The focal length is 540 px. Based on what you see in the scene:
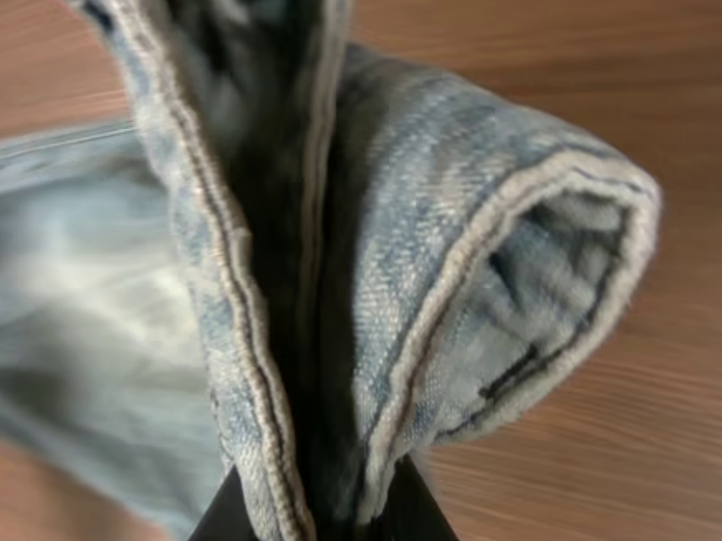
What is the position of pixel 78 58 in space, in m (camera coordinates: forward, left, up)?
(0.328, 0.179, 0.134)

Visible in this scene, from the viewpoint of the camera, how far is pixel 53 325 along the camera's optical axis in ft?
1.06

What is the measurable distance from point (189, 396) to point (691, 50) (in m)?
0.28

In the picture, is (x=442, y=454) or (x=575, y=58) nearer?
(x=575, y=58)

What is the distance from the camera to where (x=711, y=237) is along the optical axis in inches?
8.45

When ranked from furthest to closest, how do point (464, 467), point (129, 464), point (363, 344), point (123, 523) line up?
point (123, 523), point (129, 464), point (464, 467), point (363, 344)

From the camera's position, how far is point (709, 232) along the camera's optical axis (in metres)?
0.21

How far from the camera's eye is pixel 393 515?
2.56 inches

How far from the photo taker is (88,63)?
12.79 inches

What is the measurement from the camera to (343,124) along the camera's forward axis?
0.08 metres

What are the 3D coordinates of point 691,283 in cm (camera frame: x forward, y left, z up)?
(21.8, -13.0, -0.5)

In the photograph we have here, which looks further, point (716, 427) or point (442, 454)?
point (442, 454)

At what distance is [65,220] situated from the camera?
1.017ft

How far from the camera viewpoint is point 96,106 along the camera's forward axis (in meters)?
0.33

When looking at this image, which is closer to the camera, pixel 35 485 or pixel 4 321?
pixel 4 321

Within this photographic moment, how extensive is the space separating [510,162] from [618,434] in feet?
0.66

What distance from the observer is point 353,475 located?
0.242ft

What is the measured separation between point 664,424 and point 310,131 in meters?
0.21

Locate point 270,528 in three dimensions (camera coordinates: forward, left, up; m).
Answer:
(0.061, 0.010, -0.030)

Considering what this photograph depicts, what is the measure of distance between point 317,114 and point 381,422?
0.05 meters

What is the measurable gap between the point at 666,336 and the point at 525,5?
0.493 feet

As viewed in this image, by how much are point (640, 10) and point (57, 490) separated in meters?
0.44

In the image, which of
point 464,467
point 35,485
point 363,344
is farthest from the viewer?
point 35,485
